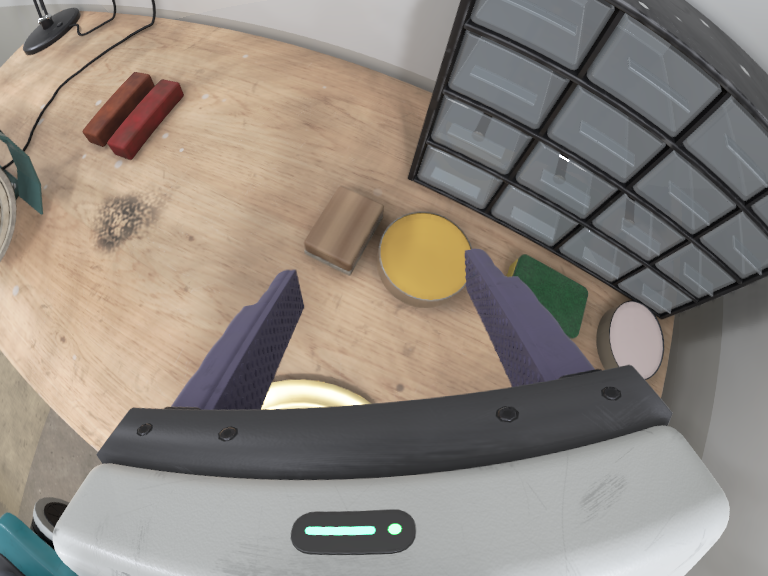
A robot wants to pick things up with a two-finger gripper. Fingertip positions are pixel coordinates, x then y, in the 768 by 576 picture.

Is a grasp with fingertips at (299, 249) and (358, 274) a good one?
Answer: Yes

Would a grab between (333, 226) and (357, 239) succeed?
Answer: No

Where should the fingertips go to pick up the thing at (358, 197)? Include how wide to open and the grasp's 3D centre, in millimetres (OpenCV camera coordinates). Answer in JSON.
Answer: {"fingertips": [[314, 217], [376, 248]], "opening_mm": 76, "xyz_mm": [-42, -59, 401]}

